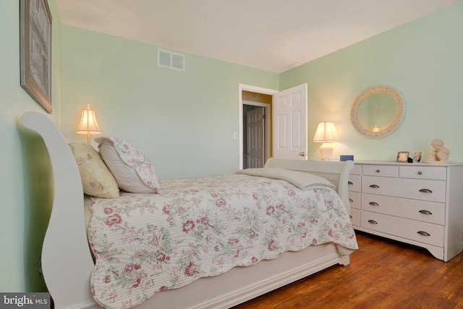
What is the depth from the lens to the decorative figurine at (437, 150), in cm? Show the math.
Opposite edges: (438, 138), (438, 162)
Actual size across the line of sight: about 24.0 cm
Size in pixels = 162 - 138 = 24 px
Focal length: about 230 px
Depth = focal length * actual size / size in pixels = 230 * 24.0 / 24 = 230.0 cm
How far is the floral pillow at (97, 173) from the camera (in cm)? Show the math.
Opposite edges: (86, 143), (103, 198)
Actual size across the line of sight: about 31.4 cm
Size in pixels = sqrt((103 - 86)^2 + (198 - 143)^2) = 58 px
Depth = focal length * actual size / size in pixels = 230 * 31.4 / 58 = 124.5 cm
